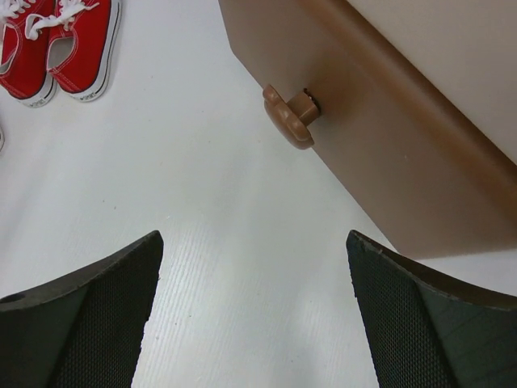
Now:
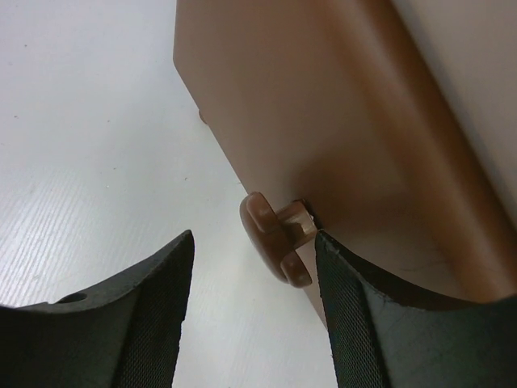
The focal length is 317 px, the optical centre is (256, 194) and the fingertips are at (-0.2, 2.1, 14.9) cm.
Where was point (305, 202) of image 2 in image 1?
[307, 91]
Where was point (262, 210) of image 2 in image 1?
[270, 94]
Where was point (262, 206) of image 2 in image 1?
[270, 91]
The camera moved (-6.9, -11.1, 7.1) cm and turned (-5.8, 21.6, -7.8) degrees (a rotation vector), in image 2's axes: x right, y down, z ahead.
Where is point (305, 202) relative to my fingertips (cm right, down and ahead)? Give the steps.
Match in image 1: (307, 91)
Lens distortion: small
With the camera's turn undone = (307, 91) rotated by (5.8, -21.6, 7.8) degrees = (202, 54)
Shift in y = 54 - 202 = -148 px
Pixels from centre = 54 - 194 = -140 px
Depth = (focal length * move down - pixels from centre * move ahead) / shift = (317 * (-11.1) - (-140) * 7.1) / (-148) = (-3518.7 - (-994)) / (-148) = -2524.7 / (-148) = 17.1 cm
Right of the camera = (x - centre x) * depth / focal length = (305 - 256) * 17.1 / 317 = 2.6 cm
Down from the camera = (y - centre y) * depth / focal length = (202 - 194) * 17.1 / 317 = 0.4 cm
Offset = (right, down, depth) - fingertips = (2.6, 0.4, 17.1) - (-0.2, 2.1, 14.9) = (2.8, -1.7, 2.2) cm
If I closed now, would that point be between the fingertips? no
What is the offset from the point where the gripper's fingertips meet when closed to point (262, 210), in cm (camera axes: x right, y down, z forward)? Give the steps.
Match in image 1: (270, 94)
Lens distortion: small
With the camera's turn undone = (270, 94) rotated by (5.8, -21.6, 7.8) degrees = (162, 46)
Shift in y = 46 - 210 = -164 px
Pixels from centre = 46 - 194 = -148 px
Depth = (focal length * move down - pixels from centre * move ahead) / shift = (317 * (-11.1) - (-148) * 7.1) / (-164) = (-3518.7 - (-1050.8)) / (-164) = -2467.9 / (-164) = 15.0 cm
Right of the camera = (x - centre x) * depth / focal length = (262 - 256) * 15.0 / 317 = 0.3 cm
Down from the camera = (y - centre y) * depth / focal length = (210 - 194) * 15.0 / 317 = 0.8 cm
Offset = (right, down, depth) - fingertips = (0.3, 0.8, 15.0) - (-0.2, 2.1, 14.9) = (0.5, -1.3, 0.1) cm
If I closed now, would that point be between the fingertips? maybe
